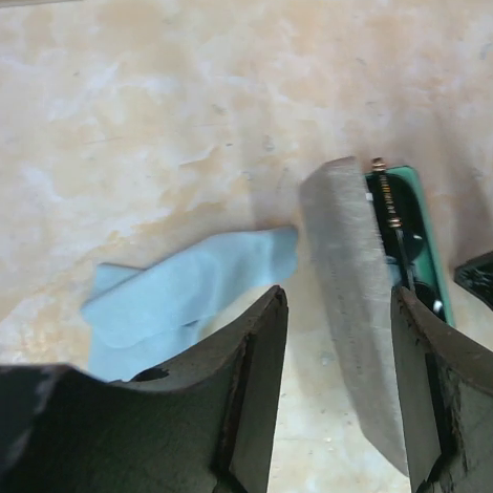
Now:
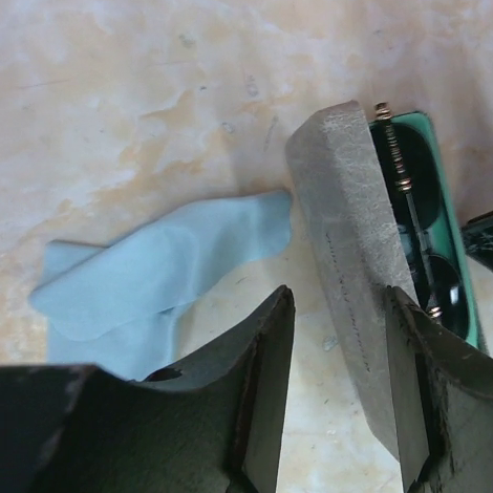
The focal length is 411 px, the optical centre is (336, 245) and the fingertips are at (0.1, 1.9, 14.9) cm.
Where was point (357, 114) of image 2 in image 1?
[354, 166]
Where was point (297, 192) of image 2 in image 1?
[306, 225]
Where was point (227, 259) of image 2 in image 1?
[243, 282]
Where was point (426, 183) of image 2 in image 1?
[412, 222]
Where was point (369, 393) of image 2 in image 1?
[363, 402]
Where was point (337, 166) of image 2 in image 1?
[338, 204]
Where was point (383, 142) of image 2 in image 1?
[378, 188]
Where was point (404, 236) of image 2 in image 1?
[394, 266]
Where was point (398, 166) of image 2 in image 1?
[389, 207]
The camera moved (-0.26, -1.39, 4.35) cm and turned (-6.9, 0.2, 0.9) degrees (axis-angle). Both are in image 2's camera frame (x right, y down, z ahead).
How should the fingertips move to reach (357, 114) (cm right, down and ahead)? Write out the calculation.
Same point in image 1: (354, 166)
Lens distortion: small
Without the rotation = (354, 166) rotated by (6.9, -0.2, -0.9) degrees = (351, 113)
Disparity in x = 351 - 357 = -6 px, too small to triangulate
Depth by eye ~ 15.6 cm
Right of the camera = (x - centre x) * depth / focal length = (357 - 336) * 15.6 / 411 = 0.8 cm
Down from the camera = (y - centre y) * depth / focal length = (114 - 245) * 15.6 / 411 = -5.0 cm
Offset = (right, down, depth) - fingertips = (0.8, -5.0, 15.6) - (0.1, 1.9, 14.9) = (0.7, -6.9, 0.7) cm
If I closed now, would that point be between the fingertips? no
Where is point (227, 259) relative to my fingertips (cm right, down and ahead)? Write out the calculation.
Same point in image 1: (243, 282)
Lens distortion: small
Without the rotation = (243, 282) rotated by (6.9, -0.2, -0.9) degrees = (242, 234)
Disparity in y = 234 - 259 = -25 px
Pixels from centre = 234 - 245 = -11 px
Depth = (focal length * move down - pixels from centre * move ahead) / disparity = (411 * (-1.39) - (-11) * 4.35) / (-25) = (-571.29 - (-47.85)) / (-25) = -523.44 / (-25) = 20.9 cm
Right of the camera = (x - centre x) * depth / focal length = (227 - 336) * 20.9 / 411 = -5.5 cm
Down from the camera = (y - centre y) * depth / focal length = (259 - 245) * 20.9 / 411 = 0.7 cm
Offset = (right, down, depth) - fingertips = (-5.5, 0.7, 20.9) - (0.1, 1.9, 14.9) = (-5.6, -1.2, 6.0) cm
If I closed now, would that point be between the fingertips? no
